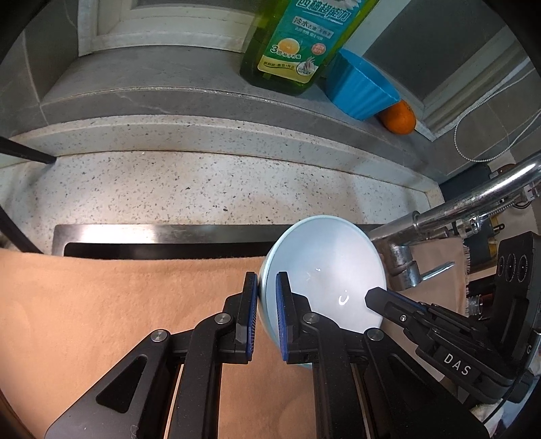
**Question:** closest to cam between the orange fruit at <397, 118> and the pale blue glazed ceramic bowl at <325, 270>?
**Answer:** pale blue glazed ceramic bowl

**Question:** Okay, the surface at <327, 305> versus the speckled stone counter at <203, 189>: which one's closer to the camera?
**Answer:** surface at <327, 305>

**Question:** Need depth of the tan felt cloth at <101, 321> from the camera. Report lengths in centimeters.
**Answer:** 11.3

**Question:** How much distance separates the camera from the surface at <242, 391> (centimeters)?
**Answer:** 13.4

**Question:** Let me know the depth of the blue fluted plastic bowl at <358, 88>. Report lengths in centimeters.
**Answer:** 19.9

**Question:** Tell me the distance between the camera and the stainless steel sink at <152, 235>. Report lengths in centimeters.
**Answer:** 18.3

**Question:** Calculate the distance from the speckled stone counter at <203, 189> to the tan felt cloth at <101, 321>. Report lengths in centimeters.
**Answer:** 17.2

